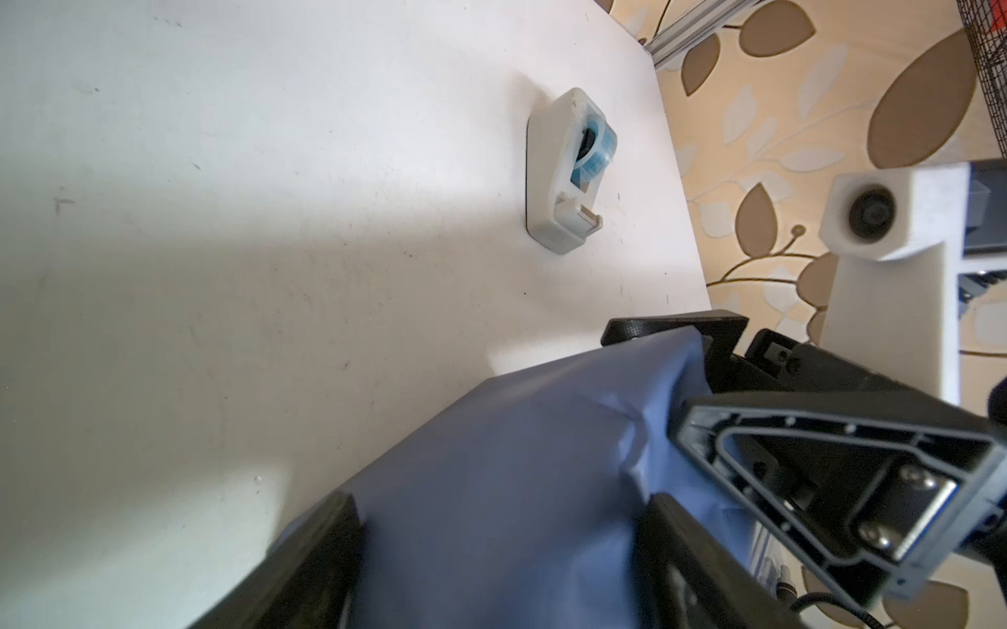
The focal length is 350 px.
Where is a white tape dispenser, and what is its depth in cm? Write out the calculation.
Location: (544, 174)
Endpoints: (525, 170), (604, 172)
Span in the image = √((604 - 525)² + (172 - 170)²) = 79 px
Actual span ≈ 6.4 cm
Distance from the camera = focal length · actual span / span in the image = 350 · 6.4 / 79 = 28.4 cm
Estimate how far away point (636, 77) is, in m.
0.53
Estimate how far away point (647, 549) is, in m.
0.09
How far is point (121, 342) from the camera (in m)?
0.12
